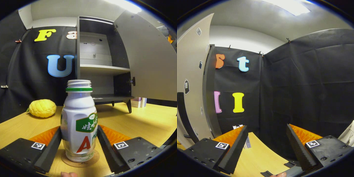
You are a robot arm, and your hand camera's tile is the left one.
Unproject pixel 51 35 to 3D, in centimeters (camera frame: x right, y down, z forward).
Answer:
(-46.9, -80.6, 73.7)

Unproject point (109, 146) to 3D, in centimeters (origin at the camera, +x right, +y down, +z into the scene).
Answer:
(2.8, 7.9, 6.8)

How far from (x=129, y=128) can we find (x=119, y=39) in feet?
2.39

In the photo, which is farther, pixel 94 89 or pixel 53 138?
pixel 94 89

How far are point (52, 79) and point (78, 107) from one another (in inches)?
29.97

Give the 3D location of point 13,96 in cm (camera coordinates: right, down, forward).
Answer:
(-84.8, 9.7, 59.1)

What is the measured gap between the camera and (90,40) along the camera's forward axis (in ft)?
2.33

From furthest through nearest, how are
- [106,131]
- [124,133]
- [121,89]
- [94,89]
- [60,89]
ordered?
[60,89], [94,89], [121,89], [124,133], [106,131]

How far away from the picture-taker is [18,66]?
0.61 meters

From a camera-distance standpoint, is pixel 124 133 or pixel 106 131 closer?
pixel 106 131

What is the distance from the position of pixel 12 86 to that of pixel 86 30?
1.12 m

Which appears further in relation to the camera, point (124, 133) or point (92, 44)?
point (92, 44)

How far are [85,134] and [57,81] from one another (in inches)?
30.08

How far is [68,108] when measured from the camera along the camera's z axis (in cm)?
9.9

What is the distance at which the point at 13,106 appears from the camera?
586 millimetres

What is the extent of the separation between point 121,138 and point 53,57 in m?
0.93

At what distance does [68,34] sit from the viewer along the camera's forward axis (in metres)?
0.82

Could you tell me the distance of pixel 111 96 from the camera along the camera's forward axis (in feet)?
1.75

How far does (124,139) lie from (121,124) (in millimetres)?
313

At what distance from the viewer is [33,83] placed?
2.261 feet

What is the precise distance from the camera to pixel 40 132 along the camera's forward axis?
22.8 cm

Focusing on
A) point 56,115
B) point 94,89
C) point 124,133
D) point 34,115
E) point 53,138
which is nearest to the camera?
point 53,138

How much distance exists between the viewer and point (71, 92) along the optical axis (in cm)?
10.1
